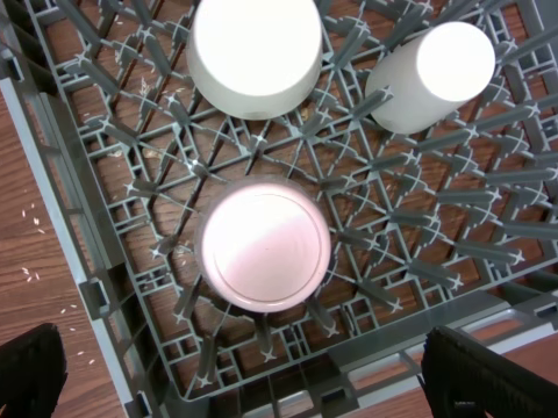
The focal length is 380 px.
lateral correction for the grey dish rack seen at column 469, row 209 (millimetres; use signs: + is right): +222
fingertip line-up move for the white cup seen at column 435, row 71 (millimetres; positive means right and down): (+133, -49)
approach-axis distance from the jaw tips to the small cup seen at column 254, row 50 (millimetres): 233
Gripper-view vertical move to the small cup seen at column 254, row 50: up
sideways move to the small cup seen at column 254, row 50 (millimetres; positive means right): +7
